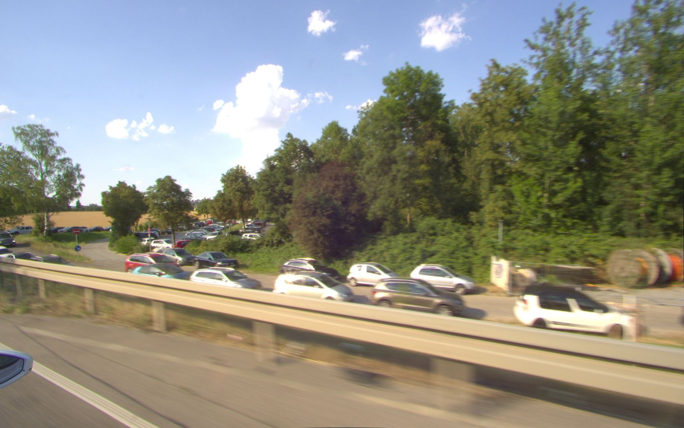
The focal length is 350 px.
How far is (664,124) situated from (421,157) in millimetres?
19747

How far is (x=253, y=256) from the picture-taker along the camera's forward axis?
3419 centimetres

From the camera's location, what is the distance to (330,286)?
17.8m

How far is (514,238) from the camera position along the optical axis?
1091 inches

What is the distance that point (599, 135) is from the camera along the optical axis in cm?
3090

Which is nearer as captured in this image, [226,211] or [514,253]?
[514,253]

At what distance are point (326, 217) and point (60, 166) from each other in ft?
152

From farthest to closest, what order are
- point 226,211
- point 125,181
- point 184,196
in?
point 125,181
point 226,211
point 184,196

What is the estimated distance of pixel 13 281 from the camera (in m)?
9.40

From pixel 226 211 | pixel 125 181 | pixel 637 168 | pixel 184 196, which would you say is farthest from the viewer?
pixel 125 181

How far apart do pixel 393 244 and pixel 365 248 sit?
7.56ft

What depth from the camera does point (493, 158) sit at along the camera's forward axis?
29349mm

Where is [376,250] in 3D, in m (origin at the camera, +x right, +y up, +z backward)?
(2.64, -2.27, -27.35)

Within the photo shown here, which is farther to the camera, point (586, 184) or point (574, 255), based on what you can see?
point (586, 184)

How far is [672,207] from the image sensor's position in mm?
26559

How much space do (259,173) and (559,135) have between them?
28.8 m

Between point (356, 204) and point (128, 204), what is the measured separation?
132ft

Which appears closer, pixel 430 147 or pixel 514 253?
pixel 514 253

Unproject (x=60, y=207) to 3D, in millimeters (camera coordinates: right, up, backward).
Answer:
(-39741, 1708, -49327)

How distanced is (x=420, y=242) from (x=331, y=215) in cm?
770

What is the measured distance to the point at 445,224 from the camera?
29.4 metres

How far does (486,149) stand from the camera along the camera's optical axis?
31764 mm

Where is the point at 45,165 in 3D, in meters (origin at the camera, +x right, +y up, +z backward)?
(-39.78, 7.13, -46.89)
